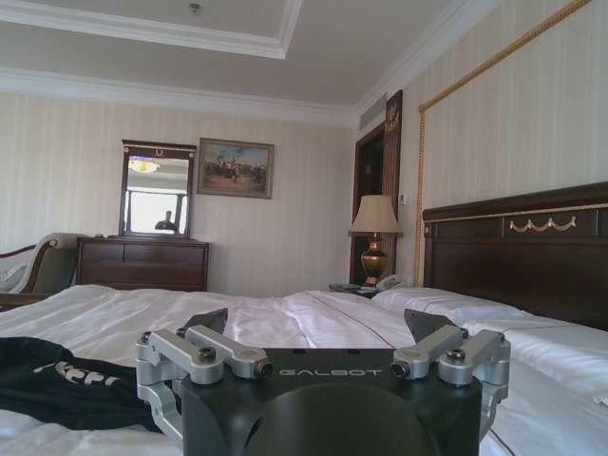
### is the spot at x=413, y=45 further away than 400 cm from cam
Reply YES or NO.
NO

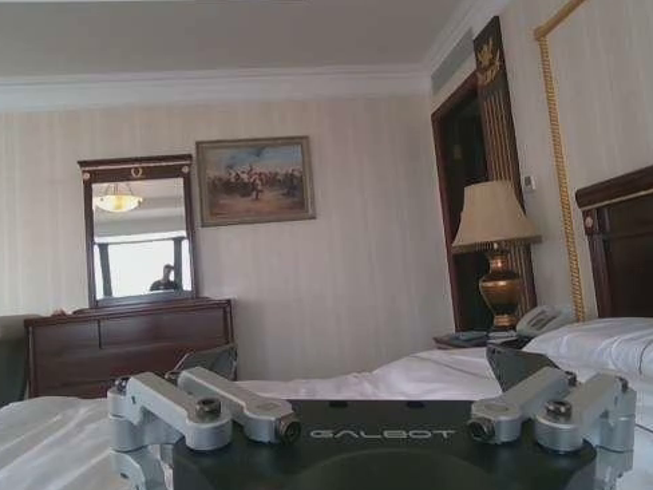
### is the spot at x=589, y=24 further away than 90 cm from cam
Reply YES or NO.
YES

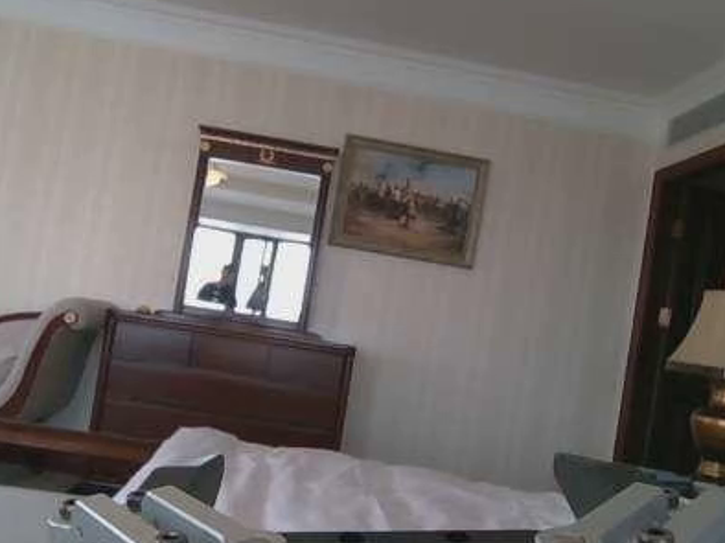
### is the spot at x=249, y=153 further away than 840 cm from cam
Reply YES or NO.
NO

